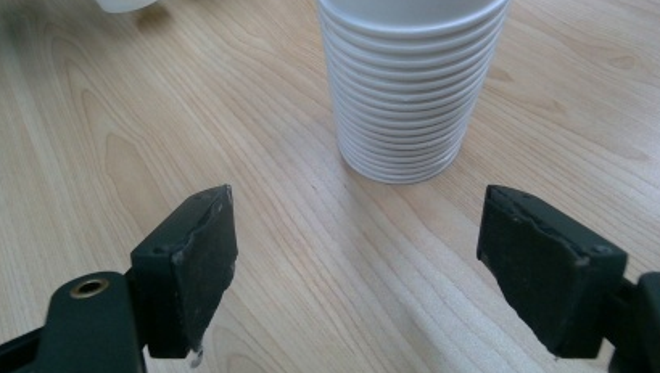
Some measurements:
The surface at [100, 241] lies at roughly 19.5 centimeters from the camera.
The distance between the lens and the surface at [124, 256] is 18.9 centimeters.
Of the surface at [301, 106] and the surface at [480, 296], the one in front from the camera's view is the surface at [480, 296].
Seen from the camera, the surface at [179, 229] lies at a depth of 7.3 centimeters.
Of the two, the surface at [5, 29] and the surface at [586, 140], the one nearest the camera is the surface at [586, 140].
